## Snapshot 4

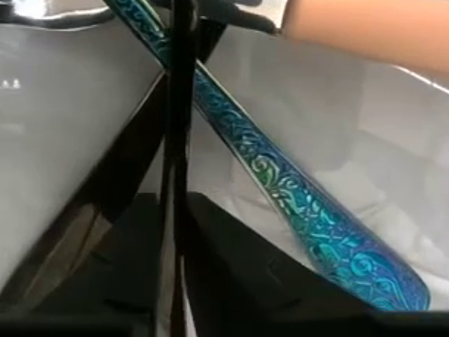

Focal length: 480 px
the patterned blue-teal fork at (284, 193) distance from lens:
11.5 cm
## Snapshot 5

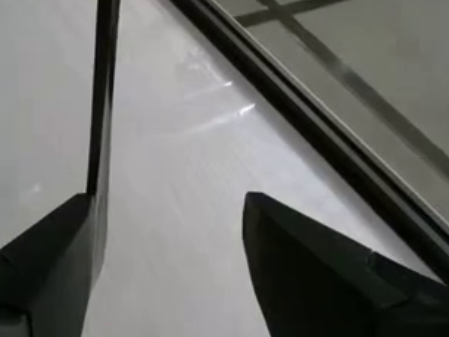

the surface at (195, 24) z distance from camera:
43.6 cm
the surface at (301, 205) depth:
34.5 cm
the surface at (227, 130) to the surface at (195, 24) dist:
12.5 cm
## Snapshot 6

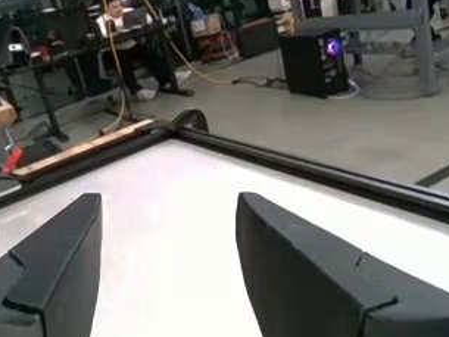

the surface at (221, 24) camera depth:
546.5 cm
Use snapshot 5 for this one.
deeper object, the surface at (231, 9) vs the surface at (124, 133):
The surface at (231, 9)
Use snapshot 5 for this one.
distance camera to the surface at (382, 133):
167.9 cm
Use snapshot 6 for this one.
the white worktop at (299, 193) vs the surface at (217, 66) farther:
The surface at (217, 66)
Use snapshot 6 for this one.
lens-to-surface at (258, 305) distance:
10.1 cm
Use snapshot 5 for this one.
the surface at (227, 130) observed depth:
37.0 cm
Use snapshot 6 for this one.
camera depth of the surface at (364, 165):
261.7 cm
